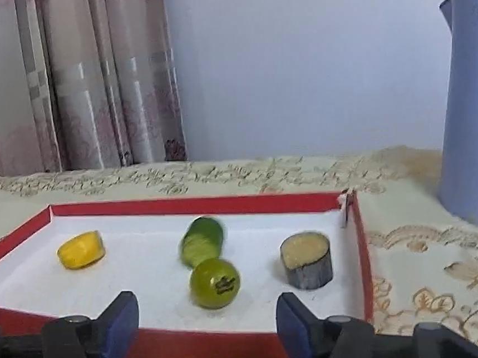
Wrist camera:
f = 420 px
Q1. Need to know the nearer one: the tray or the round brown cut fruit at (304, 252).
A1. the round brown cut fruit

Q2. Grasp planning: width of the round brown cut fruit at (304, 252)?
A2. 3.3 cm

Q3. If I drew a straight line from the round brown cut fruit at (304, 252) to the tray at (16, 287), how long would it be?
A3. 24.9 cm

